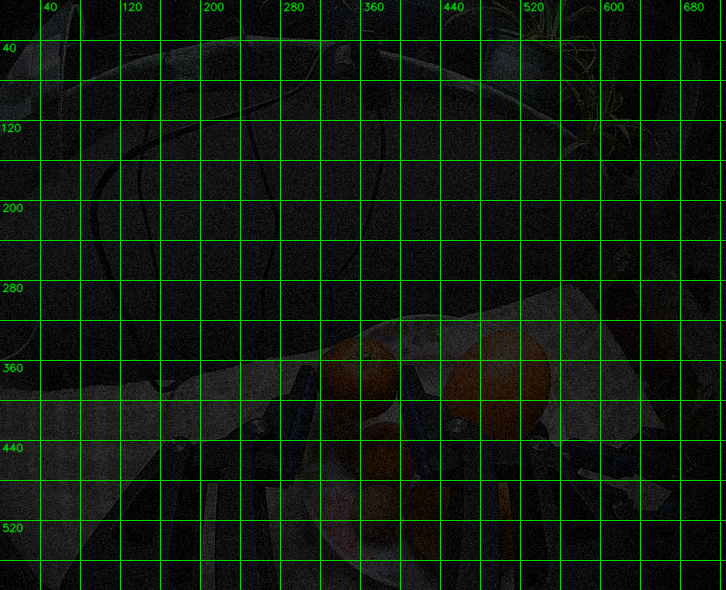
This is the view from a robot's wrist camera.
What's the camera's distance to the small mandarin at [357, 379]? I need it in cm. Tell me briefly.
The camera is 11.0 cm from the small mandarin at [357, 379].
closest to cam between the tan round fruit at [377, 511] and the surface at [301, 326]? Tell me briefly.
Looks like the tan round fruit at [377, 511].
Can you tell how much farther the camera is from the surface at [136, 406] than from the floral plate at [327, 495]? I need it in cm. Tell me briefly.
The surface at [136, 406] is 2.5 cm farther back.
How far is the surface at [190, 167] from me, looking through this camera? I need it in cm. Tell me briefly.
Looks like 18.1 cm.
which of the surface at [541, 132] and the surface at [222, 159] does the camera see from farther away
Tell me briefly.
It's the surface at [541, 132].
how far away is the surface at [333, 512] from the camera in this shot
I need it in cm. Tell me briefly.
Depth: 10.5 cm.
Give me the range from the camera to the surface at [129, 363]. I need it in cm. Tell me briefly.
30.2 cm or so.
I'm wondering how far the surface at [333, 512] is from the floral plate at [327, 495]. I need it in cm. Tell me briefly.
About 1.0 cm apart.
